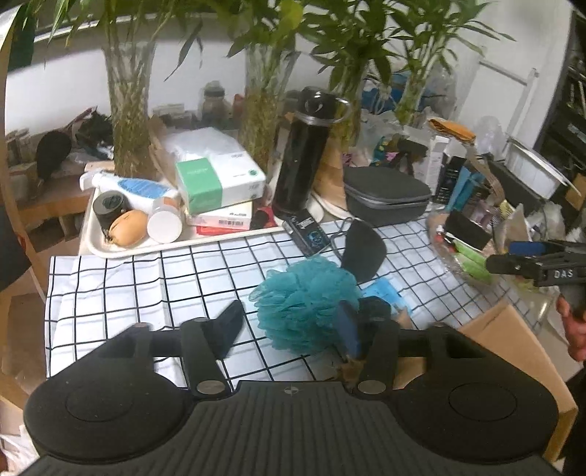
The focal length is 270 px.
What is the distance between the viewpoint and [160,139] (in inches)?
18.21

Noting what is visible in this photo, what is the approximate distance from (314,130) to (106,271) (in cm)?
37.7

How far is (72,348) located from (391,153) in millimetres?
784

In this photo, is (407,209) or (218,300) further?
(407,209)

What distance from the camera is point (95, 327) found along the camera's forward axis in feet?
0.87

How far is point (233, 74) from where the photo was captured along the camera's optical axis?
846mm

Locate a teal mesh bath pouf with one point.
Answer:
[306, 302]

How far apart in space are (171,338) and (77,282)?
338 millimetres

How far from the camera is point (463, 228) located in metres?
0.56

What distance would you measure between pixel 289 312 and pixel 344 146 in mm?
500

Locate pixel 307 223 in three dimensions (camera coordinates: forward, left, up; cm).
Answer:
(44.7, -2.8, 3.3)

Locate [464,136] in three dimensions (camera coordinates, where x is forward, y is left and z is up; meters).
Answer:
(0.734, -0.589, 0.366)

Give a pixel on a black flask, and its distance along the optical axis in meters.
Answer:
(304,154), 0.423 meters

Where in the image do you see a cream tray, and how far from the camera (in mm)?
(121, 251), 352 mm

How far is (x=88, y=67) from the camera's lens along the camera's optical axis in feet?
1.93

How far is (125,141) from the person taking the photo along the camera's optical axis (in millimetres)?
410

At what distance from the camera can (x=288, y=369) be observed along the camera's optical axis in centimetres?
29.8

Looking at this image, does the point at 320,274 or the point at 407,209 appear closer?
the point at 320,274

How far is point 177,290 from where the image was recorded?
0.34 metres

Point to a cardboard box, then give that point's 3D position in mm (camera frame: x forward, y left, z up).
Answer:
(513, 352), at (193, -230, -112)

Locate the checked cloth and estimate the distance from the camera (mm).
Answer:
(147, 282), 337 mm

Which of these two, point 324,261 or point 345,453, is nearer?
point 345,453
